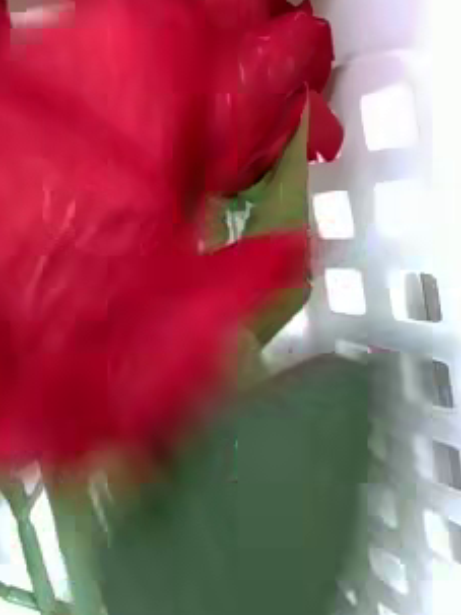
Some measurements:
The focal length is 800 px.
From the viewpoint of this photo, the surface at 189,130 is 20 cm away.
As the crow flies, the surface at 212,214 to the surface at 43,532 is 12 cm.
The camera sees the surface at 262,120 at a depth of 21 cm.
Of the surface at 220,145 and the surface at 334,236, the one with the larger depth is the surface at 334,236.
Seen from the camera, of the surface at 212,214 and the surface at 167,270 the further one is the surface at 212,214.
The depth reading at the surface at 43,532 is 25 cm.
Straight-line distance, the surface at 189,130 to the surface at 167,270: 4 cm.
